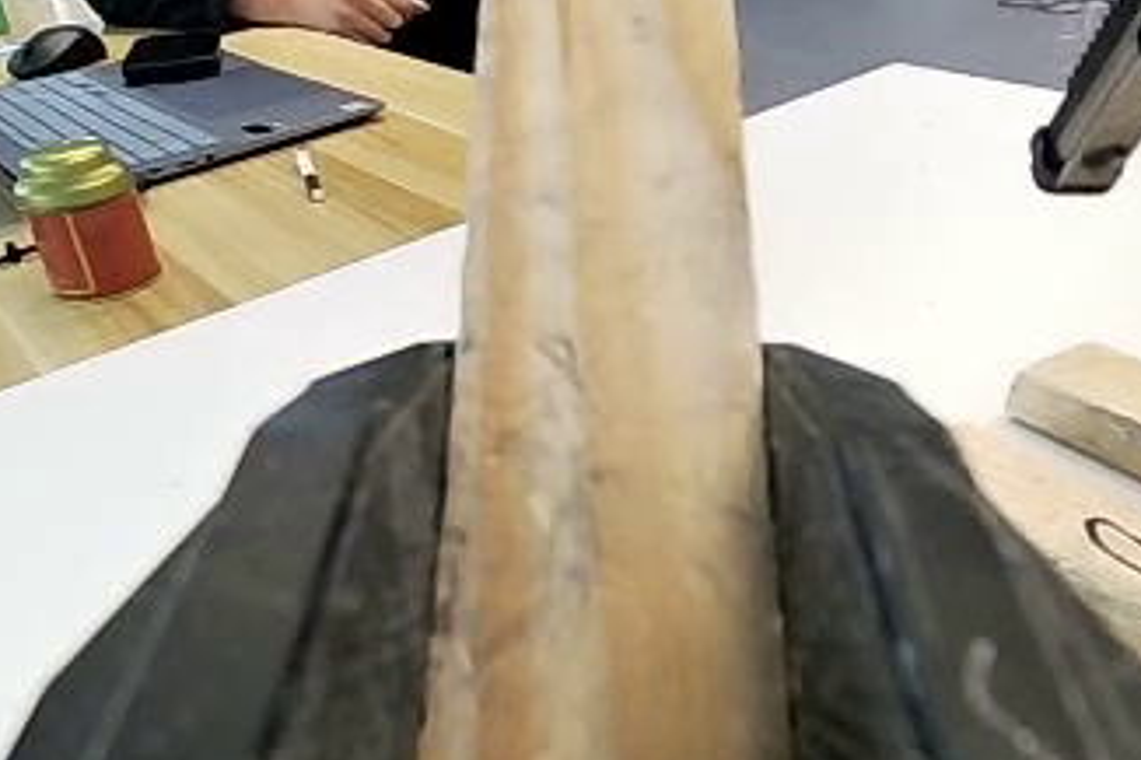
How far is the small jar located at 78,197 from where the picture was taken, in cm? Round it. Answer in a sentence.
The small jar located at 78,197 appears at a camera distance of 51 centimeters.

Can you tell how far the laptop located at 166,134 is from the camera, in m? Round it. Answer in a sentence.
In camera coordinates, the laptop located at 166,134 has a depth of 0.71 meters.

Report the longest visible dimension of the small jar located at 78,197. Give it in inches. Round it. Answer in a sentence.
The object referred to as the small jar located at 78,197 is roughly 3 inches long.

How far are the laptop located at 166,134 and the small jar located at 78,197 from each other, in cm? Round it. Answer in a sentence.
In the real scene, the laptop located at 166,134 and the small jar located at 78,197 are separated by 21 centimeters, point to point.

